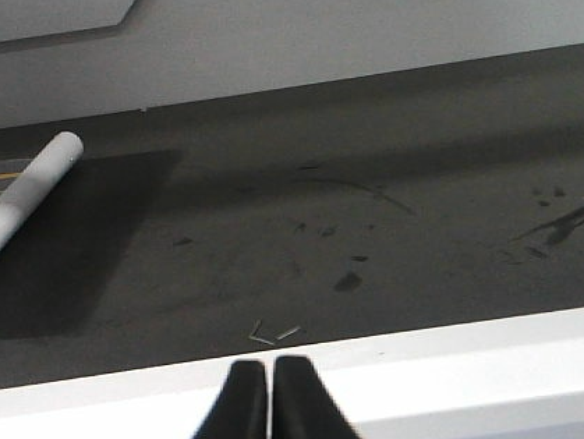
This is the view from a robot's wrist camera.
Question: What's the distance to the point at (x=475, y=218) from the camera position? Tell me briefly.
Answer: The distance from the camera to the point at (x=475, y=218) is 55.8 centimeters.

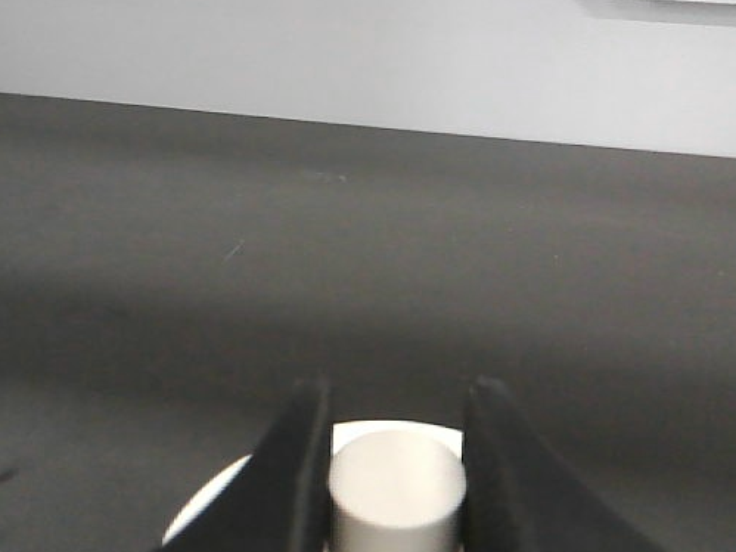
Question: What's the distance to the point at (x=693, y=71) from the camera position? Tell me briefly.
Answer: The distance from the camera to the point at (x=693, y=71) is 61.2 centimeters.

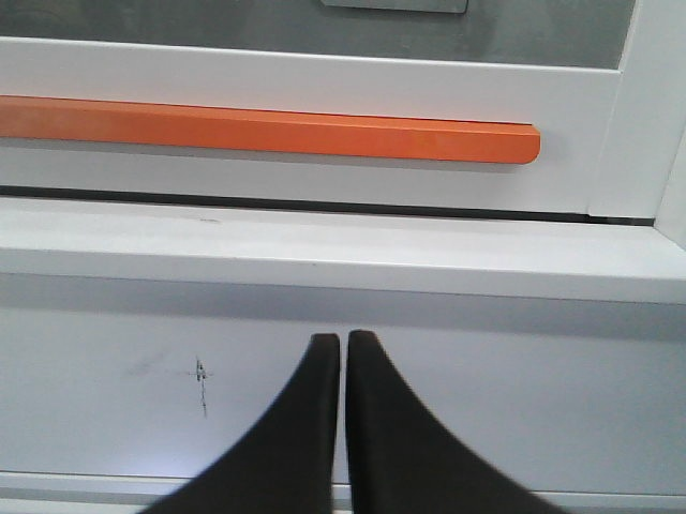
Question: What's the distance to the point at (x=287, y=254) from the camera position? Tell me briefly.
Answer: The distance from the camera to the point at (x=287, y=254) is 33.9 centimeters.

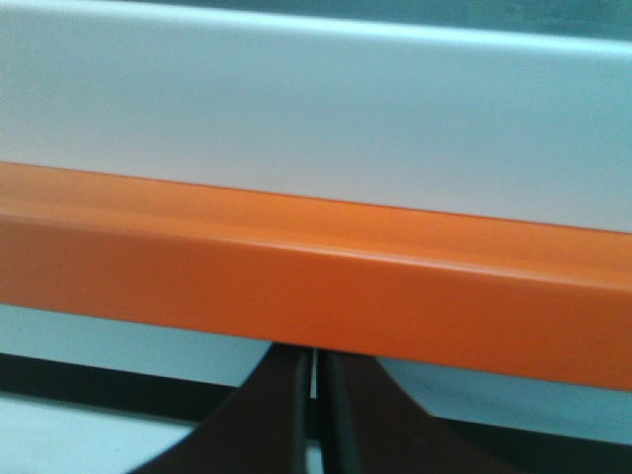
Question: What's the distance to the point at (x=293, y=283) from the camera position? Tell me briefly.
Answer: The distance from the camera to the point at (x=293, y=283) is 8.7 centimeters.

